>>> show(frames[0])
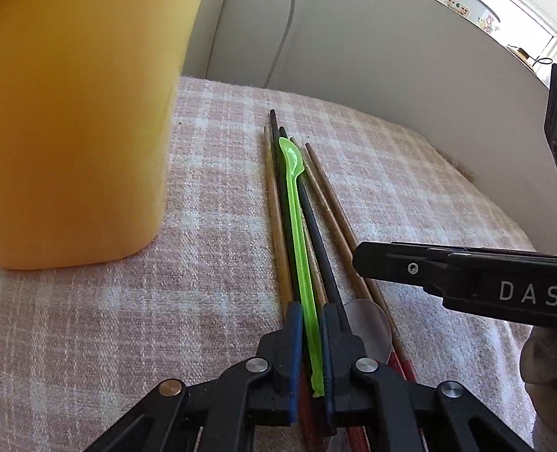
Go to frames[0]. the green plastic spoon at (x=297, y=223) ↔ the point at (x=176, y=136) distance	5.3 in.
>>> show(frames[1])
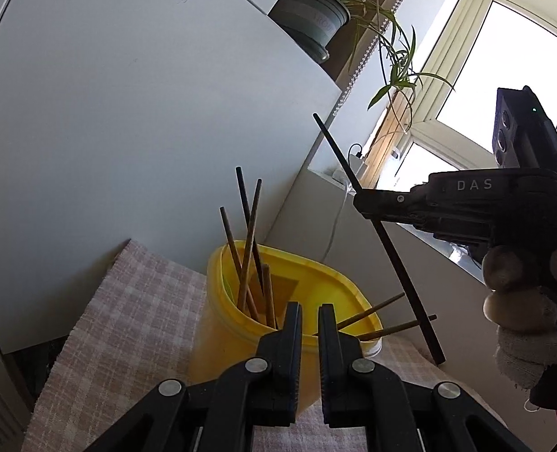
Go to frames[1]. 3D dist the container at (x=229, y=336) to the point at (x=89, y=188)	9.6 in.
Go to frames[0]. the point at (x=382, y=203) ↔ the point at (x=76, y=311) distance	9.7 in.
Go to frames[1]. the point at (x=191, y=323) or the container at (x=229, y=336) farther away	The point at (x=191, y=323).
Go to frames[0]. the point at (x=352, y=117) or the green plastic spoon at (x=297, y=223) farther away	The point at (x=352, y=117).
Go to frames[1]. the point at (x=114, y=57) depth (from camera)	8.2 in.
